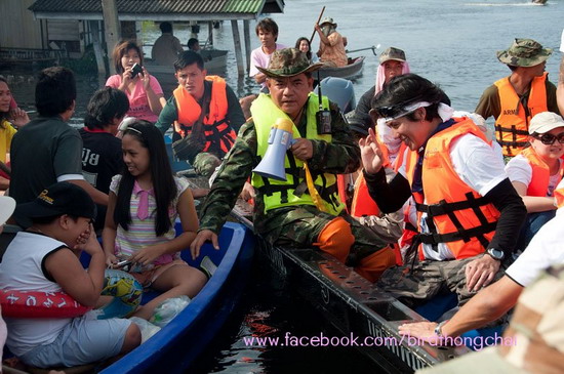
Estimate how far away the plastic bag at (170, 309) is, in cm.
493.8
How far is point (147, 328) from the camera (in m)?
4.67
